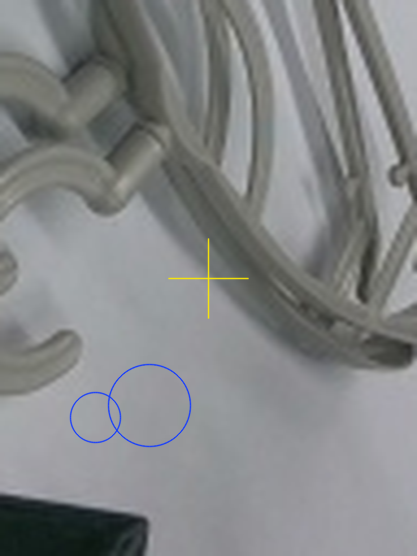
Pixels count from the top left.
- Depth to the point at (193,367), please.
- The camera depth at the point at (193,367) is 345 millimeters.
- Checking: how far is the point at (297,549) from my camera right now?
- The distance between the lens and the point at (297,549) is 437 millimeters.
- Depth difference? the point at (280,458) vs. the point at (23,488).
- The depth offset of the point at (280,458) relative to the point at (23,488) is 125 millimeters.
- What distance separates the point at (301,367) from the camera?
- The camera depth at the point at (301,367) is 412 millimeters.
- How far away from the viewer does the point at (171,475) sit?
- The point at (171,475) appears at a camera distance of 348 millimeters.
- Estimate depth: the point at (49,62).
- Relative to the camera, the point at (49,62) sits at a depth of 255 millimeters.
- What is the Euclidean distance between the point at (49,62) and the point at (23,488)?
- A string stretched from the point at (49,62) to the point at (23,488) would measure 122 millimeters.
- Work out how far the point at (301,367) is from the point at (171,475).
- The distance from the point at (301,367) to the point at (171,475) is 88 millimeters.
